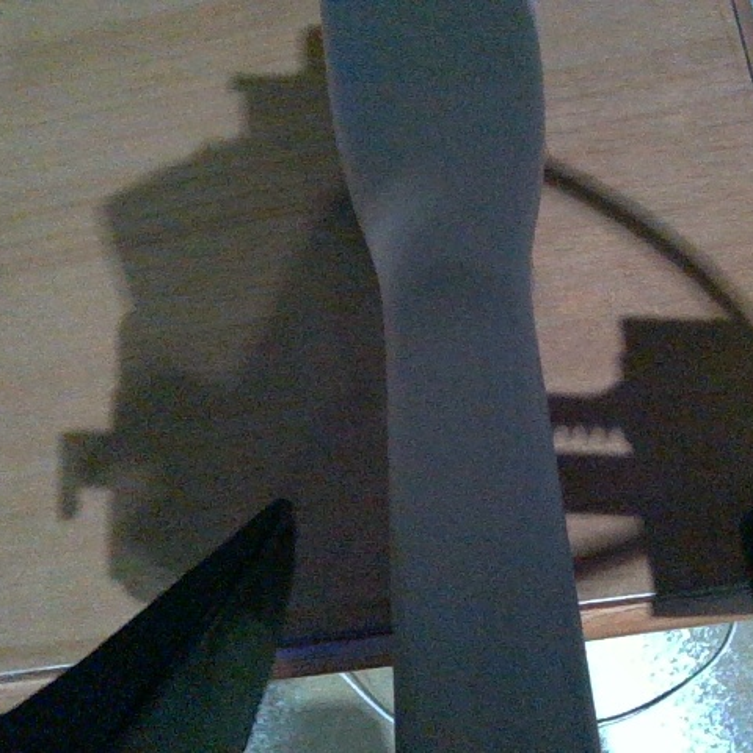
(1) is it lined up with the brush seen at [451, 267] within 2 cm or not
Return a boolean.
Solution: False
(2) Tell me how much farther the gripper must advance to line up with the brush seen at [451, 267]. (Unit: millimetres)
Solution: 15 mm
